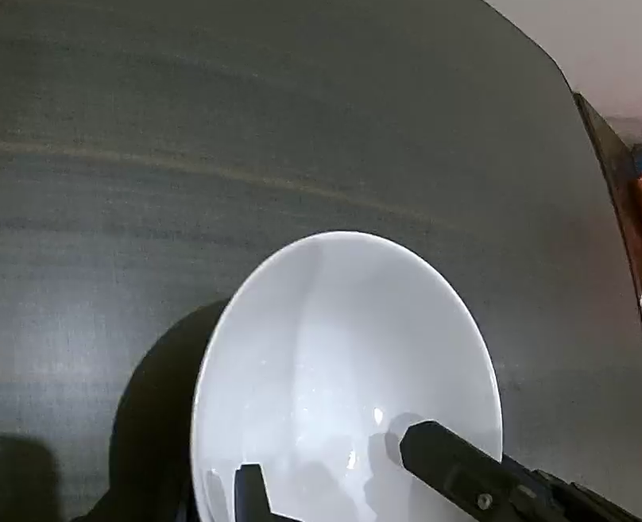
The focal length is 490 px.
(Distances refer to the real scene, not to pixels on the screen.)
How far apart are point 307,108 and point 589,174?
41.3 cm

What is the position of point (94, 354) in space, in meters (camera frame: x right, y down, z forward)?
(-0.067, 0.027, 0.133)

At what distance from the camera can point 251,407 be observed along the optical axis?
0.143 m

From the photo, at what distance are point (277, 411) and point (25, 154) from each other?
0.120m

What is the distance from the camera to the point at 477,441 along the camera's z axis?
0.538 feet

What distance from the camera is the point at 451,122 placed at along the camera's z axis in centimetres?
30.9

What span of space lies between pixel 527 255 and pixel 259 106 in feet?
0.687

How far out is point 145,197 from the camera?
161 mm

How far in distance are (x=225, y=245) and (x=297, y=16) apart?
156 millimetres

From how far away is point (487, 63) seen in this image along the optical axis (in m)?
0.399

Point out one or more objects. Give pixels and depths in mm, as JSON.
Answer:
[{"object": "plain white bowl", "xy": [346, 385], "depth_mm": 165}, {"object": "dark table", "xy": [187, 114], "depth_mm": 183}]

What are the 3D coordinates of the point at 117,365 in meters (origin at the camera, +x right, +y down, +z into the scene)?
(-0.061, 0.031, 0.136)

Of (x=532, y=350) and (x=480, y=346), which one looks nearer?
(x=480, y=346)

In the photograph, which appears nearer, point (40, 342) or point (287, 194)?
point (40, 342)

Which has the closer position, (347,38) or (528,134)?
(347,38)

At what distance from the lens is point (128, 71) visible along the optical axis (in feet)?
0.571

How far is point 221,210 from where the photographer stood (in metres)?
0.177

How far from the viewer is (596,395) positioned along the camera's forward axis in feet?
1.138
